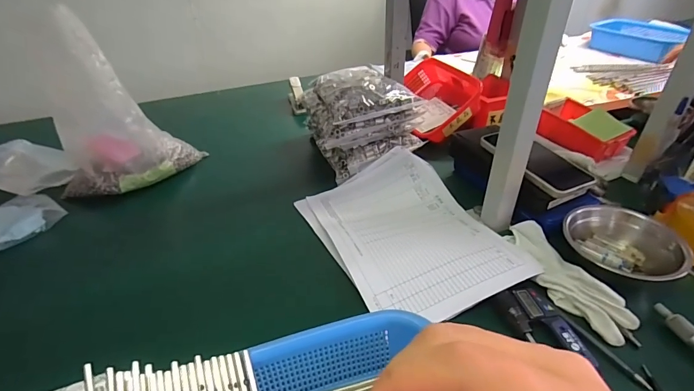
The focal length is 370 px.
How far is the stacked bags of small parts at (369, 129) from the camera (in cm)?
69.2
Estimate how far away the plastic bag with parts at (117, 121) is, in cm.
61.7
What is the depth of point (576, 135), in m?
0.675
